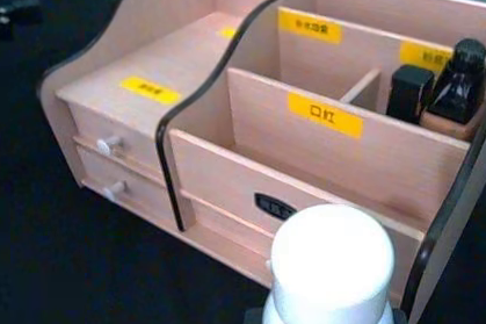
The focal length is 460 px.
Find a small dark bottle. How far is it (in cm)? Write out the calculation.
Position in the image: (461, 86)
Endpoints: (446, 117), (483, 44)
Size in the image = √((483 - 446)² + (117 - 44)²) = 82 px
Real size ≈ 4.1 cm
Distance = focal length × real size / size in the image = 460 × 4.1 / 82 = 23.0 cm
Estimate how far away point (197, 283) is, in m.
0.294
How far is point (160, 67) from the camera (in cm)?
33.9
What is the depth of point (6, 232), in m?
0.327
